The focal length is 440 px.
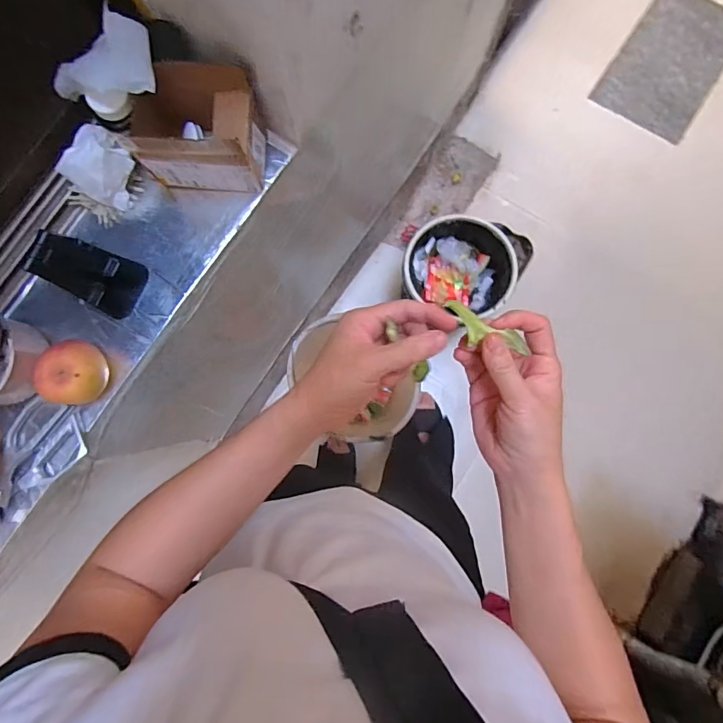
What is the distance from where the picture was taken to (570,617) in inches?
13.20

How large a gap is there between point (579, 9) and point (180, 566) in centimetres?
181.8

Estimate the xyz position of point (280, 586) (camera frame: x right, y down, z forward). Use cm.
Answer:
(-4.9, 13.4, 26.9)

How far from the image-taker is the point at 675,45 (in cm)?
136.5

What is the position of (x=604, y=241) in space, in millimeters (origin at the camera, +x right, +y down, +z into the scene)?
(778, -393, 1466)

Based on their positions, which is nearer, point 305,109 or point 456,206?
point 305,109

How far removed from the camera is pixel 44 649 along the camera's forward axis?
0.232 meters

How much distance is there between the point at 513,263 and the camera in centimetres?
106.0

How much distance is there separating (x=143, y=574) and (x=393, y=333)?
244mm

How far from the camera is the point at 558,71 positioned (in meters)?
1.393

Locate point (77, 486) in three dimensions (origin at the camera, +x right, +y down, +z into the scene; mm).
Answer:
(-382, 166, 578)

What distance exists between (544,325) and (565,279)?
4.251 ft

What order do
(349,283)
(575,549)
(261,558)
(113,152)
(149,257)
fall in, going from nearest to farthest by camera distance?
(575,549)
(261,558)
(113,152)
(149,257)
(349,283)

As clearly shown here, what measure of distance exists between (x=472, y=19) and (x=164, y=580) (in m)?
1.104

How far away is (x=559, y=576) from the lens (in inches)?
13.28

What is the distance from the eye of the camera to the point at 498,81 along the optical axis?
4.551 ft

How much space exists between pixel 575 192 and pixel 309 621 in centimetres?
157.6

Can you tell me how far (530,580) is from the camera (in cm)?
34.4

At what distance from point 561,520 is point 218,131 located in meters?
0.490

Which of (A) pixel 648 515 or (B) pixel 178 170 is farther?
(A) pixel 648 515

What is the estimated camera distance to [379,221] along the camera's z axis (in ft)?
3.906

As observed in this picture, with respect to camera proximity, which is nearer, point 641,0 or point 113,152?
point 113,152

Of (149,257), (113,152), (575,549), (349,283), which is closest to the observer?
(575,549)
